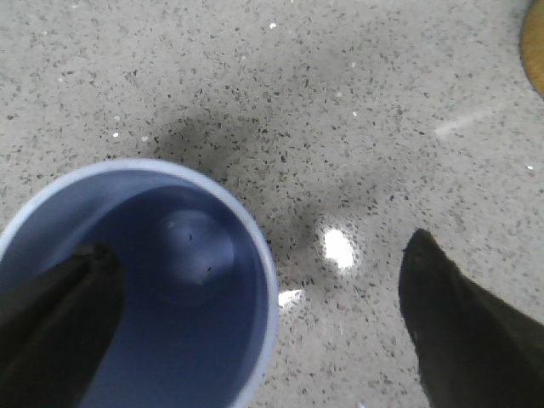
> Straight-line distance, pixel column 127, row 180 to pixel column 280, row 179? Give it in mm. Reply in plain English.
The Euclidean distance from pixel column 127, row 180 to pixel column 280, row 179 measures 101 mm.
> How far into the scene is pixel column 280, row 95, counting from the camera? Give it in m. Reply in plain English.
Pixel column 280, row 95 has a depth from the camera of 0.225 m.
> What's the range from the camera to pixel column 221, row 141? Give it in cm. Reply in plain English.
Pixel column 221, row 141 is at a depth of 22.2 cm.
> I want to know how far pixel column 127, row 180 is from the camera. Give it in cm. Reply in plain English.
Seen from the camera, pixel column 127, row 180 lies at a depth of 13.4 cm.
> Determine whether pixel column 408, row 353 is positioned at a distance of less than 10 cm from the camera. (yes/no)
No.
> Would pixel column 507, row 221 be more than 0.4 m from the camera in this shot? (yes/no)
No.
